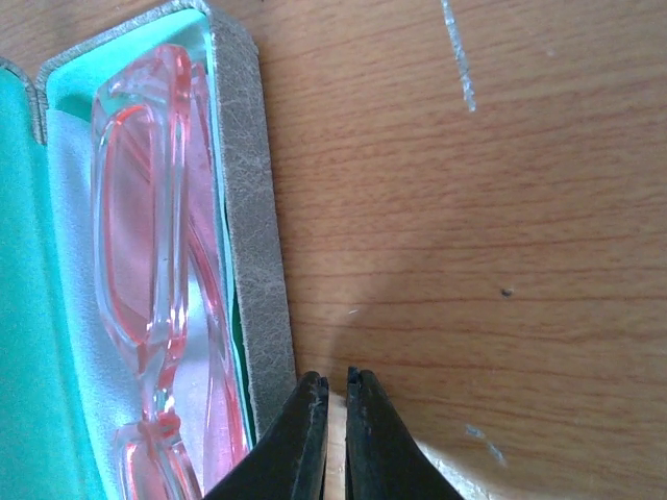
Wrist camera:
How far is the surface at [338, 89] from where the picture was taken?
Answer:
roughly 3.6 inches
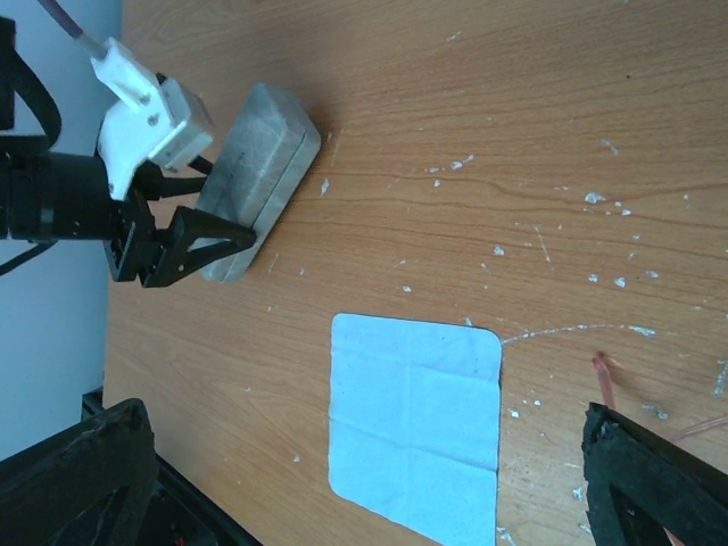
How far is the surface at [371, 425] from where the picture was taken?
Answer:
roughly 12.4 inches
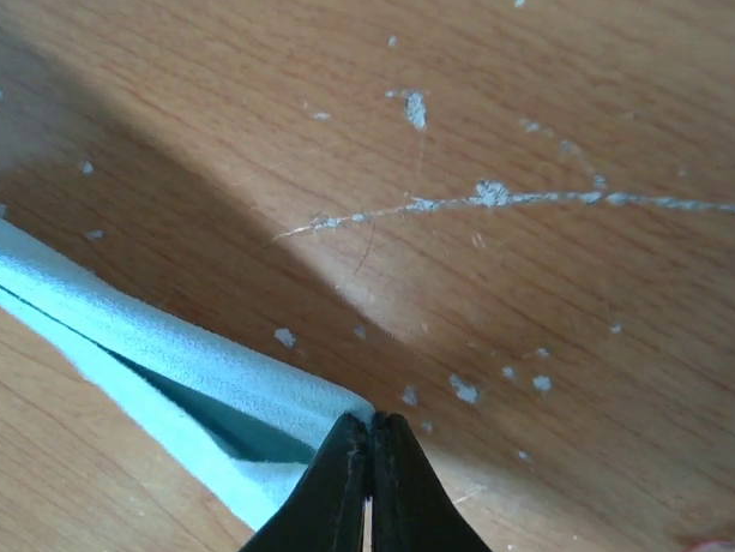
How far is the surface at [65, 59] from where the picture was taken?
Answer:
roughly 4.2 inches
